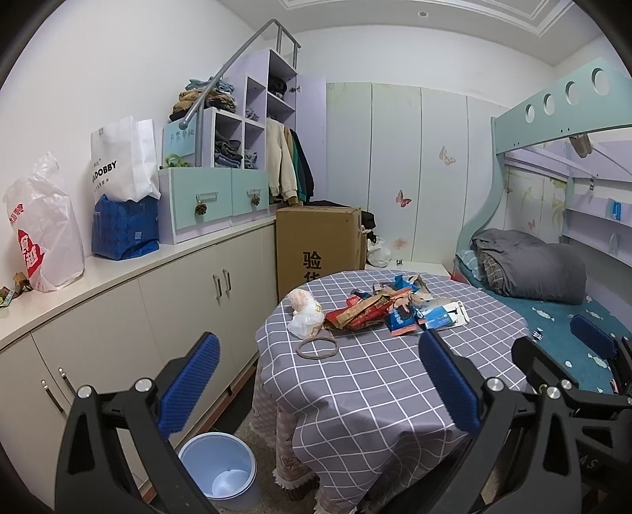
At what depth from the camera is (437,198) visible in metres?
1.717

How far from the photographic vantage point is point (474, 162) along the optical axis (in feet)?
5.025

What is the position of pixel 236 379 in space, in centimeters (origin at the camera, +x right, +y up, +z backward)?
(-42.6, -59.8, -111.4)

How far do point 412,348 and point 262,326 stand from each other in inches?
11.27

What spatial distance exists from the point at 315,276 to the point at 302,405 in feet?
3.583

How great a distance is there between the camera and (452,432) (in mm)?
214

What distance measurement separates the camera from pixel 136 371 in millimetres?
537

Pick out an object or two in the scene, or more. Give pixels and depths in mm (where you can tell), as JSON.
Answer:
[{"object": "pale blue bin", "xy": [217, 469]}, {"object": "round table", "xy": [367, 392], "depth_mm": 292}, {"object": "crumpled white bag", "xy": [304, 316], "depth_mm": 429}, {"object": "cardboard box", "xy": [317, 245], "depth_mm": 1335}, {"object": "brown rubber ring", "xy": [317, 348]}, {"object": "long white cabinet", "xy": [119, 312], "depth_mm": 494}]

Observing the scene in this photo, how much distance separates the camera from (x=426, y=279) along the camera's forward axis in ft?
2.230

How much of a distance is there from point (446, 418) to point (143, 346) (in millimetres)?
783

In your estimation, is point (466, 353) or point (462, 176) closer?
point (466, 353)

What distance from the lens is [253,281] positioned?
1233 mm

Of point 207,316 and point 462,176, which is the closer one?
point 207,316

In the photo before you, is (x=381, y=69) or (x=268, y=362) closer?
(x=268, y=362)

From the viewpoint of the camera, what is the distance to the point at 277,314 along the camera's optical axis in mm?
498

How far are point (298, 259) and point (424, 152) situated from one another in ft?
4.261

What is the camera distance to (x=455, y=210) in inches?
66.86

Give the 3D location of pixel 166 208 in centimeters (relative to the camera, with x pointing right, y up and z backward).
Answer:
(-58.2, 21.3, -78.4)
